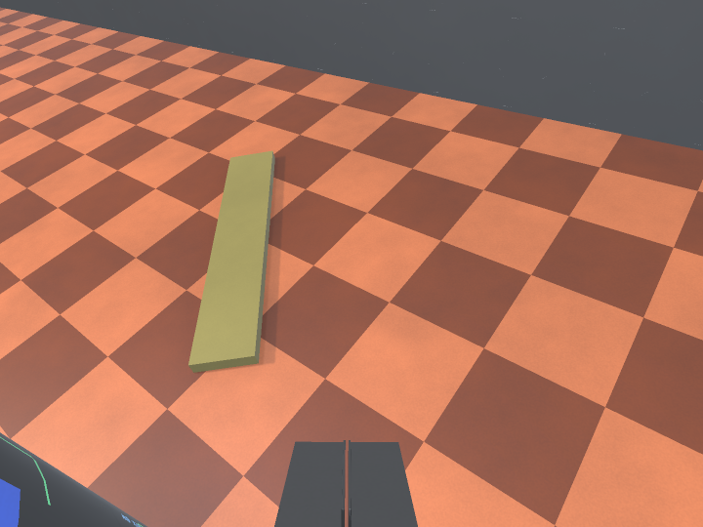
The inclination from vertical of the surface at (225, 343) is 90 degrees.
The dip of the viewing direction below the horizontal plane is 45 degrees.
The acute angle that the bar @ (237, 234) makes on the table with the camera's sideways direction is 86 degrees.
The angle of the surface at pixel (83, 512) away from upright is 0 degrees.
